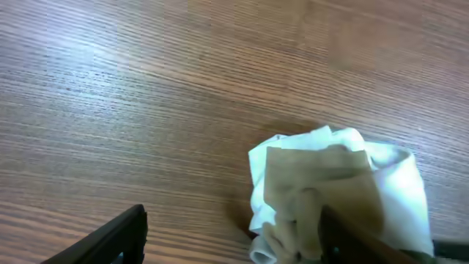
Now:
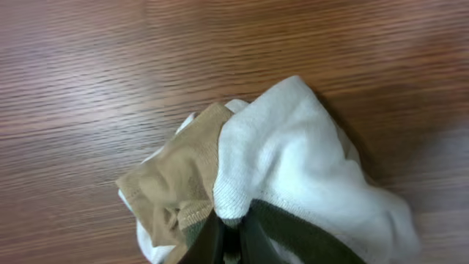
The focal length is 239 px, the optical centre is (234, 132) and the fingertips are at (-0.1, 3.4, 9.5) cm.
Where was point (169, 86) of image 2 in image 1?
[292, 91]
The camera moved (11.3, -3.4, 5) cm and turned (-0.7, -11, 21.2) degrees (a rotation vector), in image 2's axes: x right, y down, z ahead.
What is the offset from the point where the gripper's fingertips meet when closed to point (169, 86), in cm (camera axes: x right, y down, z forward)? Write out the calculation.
Same point in image 1: (292, 91)
Lens distortion: small
Without the rotation = (292, 91) rotated by (0.7, 11, -21.2) degrees = (322, 57)
Shift in x = 322 − 169 = 153 px
Pixels from centre = 322 − 234 = 88 px
Depth = (focal length × move right − pixels from centre × move ahead) ÷ shift = (239 × 11.3 − 88 × 5) ÷ 153 = (2700.7 − 440) ÷ 153 = 2260.7 ÷ 153 = 14.8 cm
Right of the camera = (x − centre x) × depth ÷ focal length = (169 − 234) × 14.8 ÷ 239 = -4.0 cm
Down from the camera = (y − centre y) × depth ÷ focal length = (86 − 132) × 14.8 ÷ 239 = -2.8 cm
From the fingertips = (right, down, depth) − fingertips = (-4.0, -2.8, 14.8) − (-0.1, 3.4, 9.5) = (-3.9, -6.2, 5.3) cm
Would closing now pinch that exact spot? no
